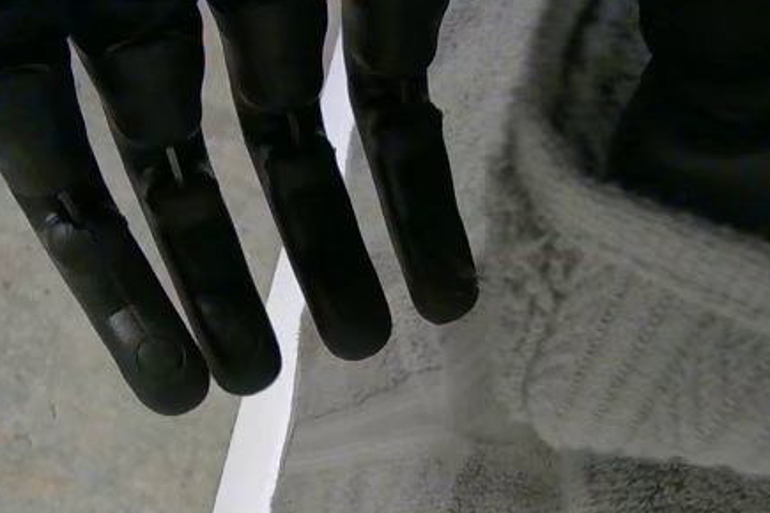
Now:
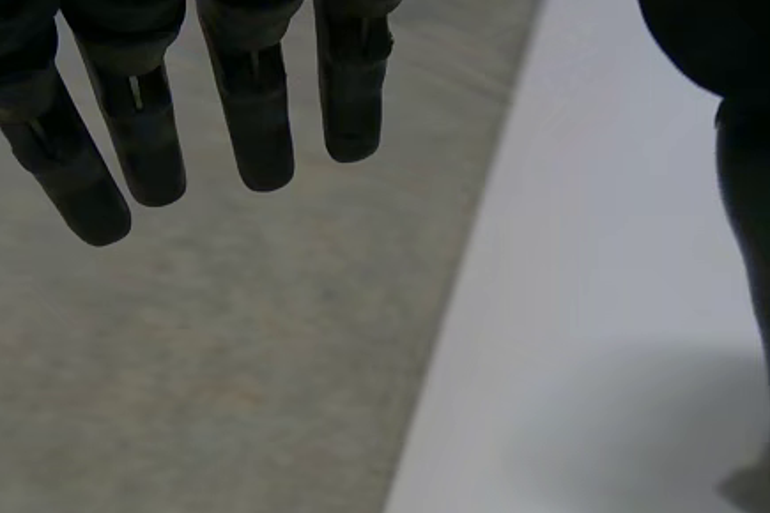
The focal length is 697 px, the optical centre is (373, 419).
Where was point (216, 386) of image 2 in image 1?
[17, 471]
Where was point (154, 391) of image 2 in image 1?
out of view
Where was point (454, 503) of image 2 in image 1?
out of view
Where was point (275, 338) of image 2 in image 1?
[76, 422]
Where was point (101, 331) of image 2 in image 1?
out of view
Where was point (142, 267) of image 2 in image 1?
out of view
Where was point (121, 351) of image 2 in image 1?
out of view
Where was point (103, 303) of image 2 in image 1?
out of view
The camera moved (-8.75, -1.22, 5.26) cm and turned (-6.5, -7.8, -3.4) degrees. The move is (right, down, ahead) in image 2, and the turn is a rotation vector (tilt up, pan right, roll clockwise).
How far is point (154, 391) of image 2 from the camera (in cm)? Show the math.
In image 1: out of view, so can't triangulate
Depth ≈ 53.5 cm
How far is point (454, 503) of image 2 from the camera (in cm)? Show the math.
In image 1: out of view, so can't triangulate
Depth ≈ 46.5 cm
